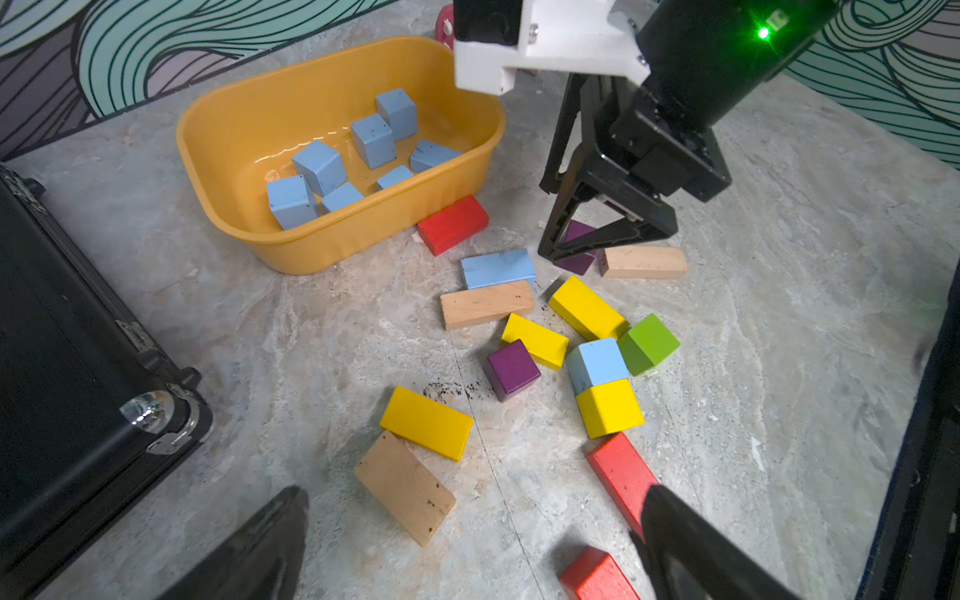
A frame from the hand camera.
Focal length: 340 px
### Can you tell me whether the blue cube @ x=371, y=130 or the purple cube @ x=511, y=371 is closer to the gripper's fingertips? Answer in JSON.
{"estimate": "purple cube"}

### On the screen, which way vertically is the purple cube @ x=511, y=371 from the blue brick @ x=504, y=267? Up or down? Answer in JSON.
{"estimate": "down"}

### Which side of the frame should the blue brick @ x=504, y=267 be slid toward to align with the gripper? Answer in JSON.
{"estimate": "left"}

